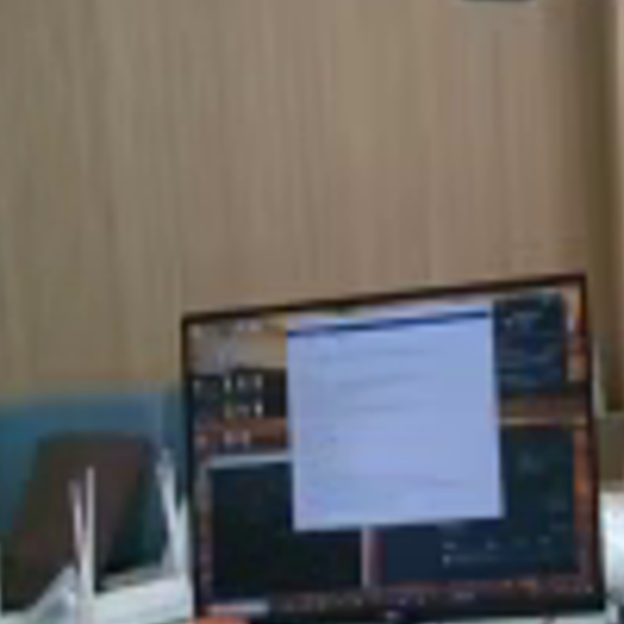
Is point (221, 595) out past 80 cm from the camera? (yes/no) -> yes
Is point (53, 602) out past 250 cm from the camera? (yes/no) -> no
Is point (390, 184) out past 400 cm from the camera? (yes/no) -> no
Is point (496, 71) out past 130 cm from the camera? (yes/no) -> yes
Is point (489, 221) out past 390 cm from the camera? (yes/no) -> no
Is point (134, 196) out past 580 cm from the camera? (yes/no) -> no
